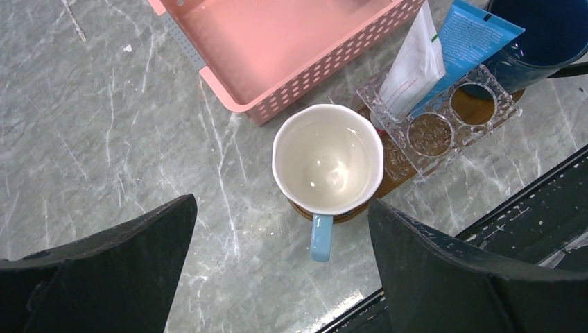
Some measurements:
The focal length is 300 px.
- From the camera, how far is pixel (98, 39)? Roughly is fine. Reply in plain English.
- That's 411 mm.
- So is pixel (555, 142) further from the camera than 500 mm, would you say? True or false?
- false
- Please determine how far apart pixel (256, 237) and pixel (193, 175) are. Roughly is fine. Reply in plain English.
- I get 109 mm.
- Tell me: pixel (314, 194) or pixel (147, 148), which is nearer the camera? Reply in plain English.
- Pixel (314, 194) sits closer.
- Estimate depth: pixel (268, 227). Roughly is fine. Reply in plain English.
- The depth is 353 mm.
- depth from camera for pixel (256, 237)
Roughly is fine. Reply in plain English.
- 352 mm.
